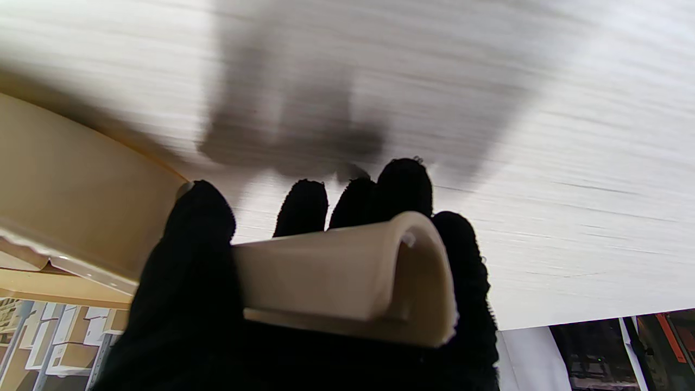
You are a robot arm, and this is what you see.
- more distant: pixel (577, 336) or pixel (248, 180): Pixel (577, 336)
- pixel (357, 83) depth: 9 centimetres
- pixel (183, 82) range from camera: 9 centimetres
